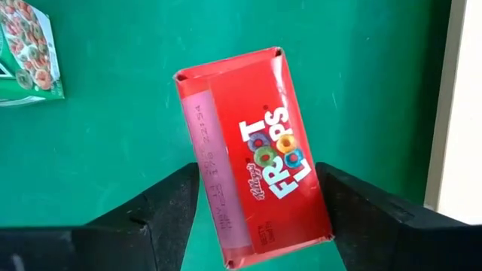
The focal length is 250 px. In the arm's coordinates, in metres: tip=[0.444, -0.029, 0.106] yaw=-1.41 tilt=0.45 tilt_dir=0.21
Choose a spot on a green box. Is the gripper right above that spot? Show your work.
Green box: pixel (31, 85)
Spot straight below the gripper: (263, 175)
Error right in the picture ≈ -0.158 m
Error up in the picture ≈ 0.056 m
Picture right, in the arm's axes = (cos(yaw), sin(yaw)) = (cos(-1.41), sin(-1.41)) = (0.160, -0.987)
Picture up, in the arm's axes = (-sin(yaw), cos(yaw)) = (0.987, 0.160)
Move = error right × picture right + error up × picture up = -0.158 × (0.160, -0.987) + 0.056 × (0.987, 0.160) = (0.030, 0.165) m
New position = tip + move = (0.444, -0.029) + (0.030, 0.165) = (0.474, 0.136) m
Length of the move = √(0.030² + 0.165²) = 0.168 m
Lined up (within 0.02 m)? 0.168 ≥ 0.02, so no
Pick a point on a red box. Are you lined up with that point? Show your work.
Red box: pixel (239, 104)
Spot straight below the gripper: (263, 175)
Error right in the picture ≈ -0.010 m
Error up in the picture ≈ 0.025 m
Picture right, in the arm's axes = (cos(yaw), sin(yaw)) = (cos(-1.41), sin(-1.41)) = (0.160, -0.987)
Picture up, in the arm's axes = (-sin(yaw), cos(yaw)) = (0.987, 0.160)
Move = error right × picture right + error up × picture up = -0.010 × (0.160, -0.987) + 0.025 × (0.987, 0.160) = (0.023, 0.014) m
New position = tip + move = (0.444, -0.029) + (0.023, 0.014) = (0.467, -0.015) m
Length of the move = √(0.023² + 0.014²) = 0.027 m
Lined up (within 0.02 m)? 0.027 ≥ 0.02, so no
